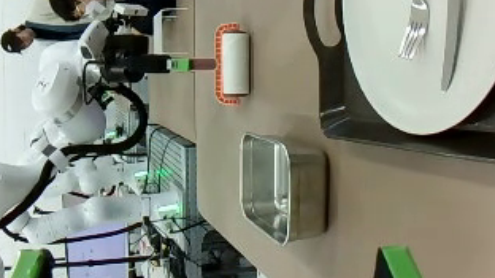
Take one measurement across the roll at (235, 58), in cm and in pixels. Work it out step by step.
Actual span ≈ 10.2 cm
Edges: (235, 32), (235, 94)
Apparent span = 94 - 32 = 62 px
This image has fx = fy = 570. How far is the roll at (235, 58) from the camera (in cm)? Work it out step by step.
Distance from the camera = focal length × actual span / apparent span = 570 × 10.2 / 62 = 93.8 cm
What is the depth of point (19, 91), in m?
4.148
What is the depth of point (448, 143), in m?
0.454
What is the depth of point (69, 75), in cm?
107.2
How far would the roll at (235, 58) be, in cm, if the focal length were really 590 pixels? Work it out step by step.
Distance from the camera = focal length × actual span / apparent span = 590 × 10.2 / 62 = 97.1 cm
